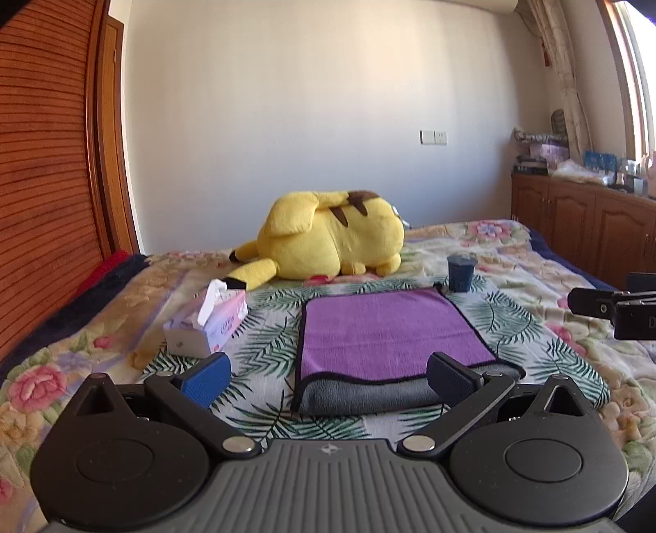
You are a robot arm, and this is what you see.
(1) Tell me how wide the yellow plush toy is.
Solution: approximately 227 mm
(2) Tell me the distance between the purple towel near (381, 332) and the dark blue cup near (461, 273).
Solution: approximately 239 mm
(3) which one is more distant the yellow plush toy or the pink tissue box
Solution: the yellow plush toy
